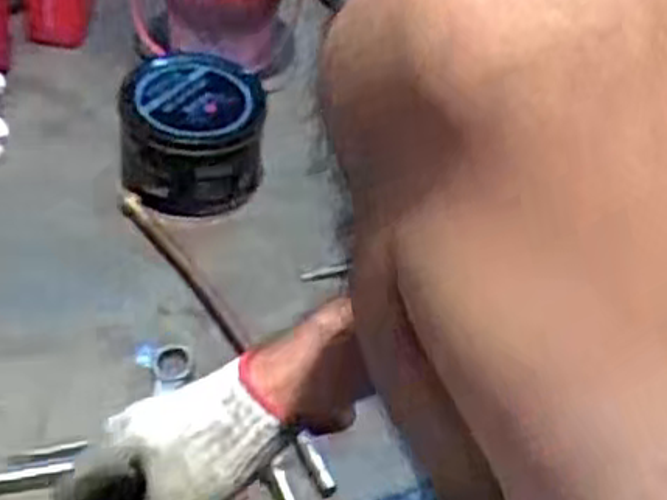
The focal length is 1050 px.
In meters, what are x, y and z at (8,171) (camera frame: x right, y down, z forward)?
(-0.313, -0.076, 1.007)

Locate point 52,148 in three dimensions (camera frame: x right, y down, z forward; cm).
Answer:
(-28.2, -10.2, 104.7)

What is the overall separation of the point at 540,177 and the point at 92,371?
60.5 centimetres

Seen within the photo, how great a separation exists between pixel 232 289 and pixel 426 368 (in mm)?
562

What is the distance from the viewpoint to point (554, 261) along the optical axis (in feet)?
0.945

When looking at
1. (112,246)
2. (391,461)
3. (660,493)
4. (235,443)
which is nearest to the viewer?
(660,493)

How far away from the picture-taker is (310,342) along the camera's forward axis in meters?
0.523

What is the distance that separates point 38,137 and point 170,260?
0.230 metres

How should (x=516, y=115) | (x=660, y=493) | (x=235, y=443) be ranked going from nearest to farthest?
(x=516, y=115) → (x=660, y=493) → (x=235, y=443)

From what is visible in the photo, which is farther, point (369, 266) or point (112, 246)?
point (112, 246)

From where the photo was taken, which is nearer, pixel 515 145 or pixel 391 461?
pixel 515 145

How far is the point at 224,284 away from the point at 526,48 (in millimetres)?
647

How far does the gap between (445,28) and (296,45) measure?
34.69 inches

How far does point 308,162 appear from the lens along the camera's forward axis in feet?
3.376

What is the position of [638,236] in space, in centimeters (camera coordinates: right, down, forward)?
(8.3, -0.4, 28.7)

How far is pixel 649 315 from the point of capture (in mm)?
296

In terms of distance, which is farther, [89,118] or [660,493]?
[89,118]

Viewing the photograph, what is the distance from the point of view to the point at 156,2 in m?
1.200

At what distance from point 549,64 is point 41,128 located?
0.870m

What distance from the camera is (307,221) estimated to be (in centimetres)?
101.5

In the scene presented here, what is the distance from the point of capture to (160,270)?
2.991 feet

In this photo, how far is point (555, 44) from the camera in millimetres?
271

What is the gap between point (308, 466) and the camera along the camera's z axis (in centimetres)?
75.2
